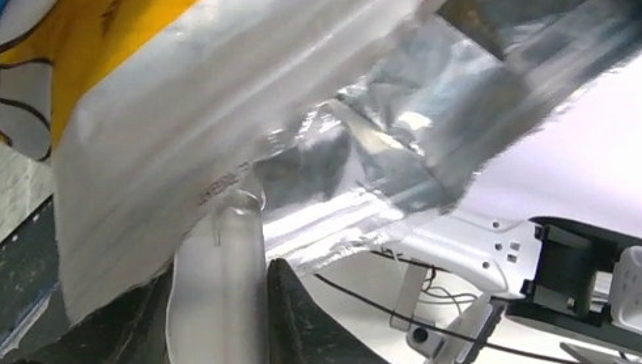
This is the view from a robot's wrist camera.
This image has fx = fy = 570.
| range to the point at (450,287) | 35.6 inches |
| farther of the point at (602,155) and the point at (302,296) | the point at (602,155) |
| the point at (641,261) distance from lens | 17.7 inches |
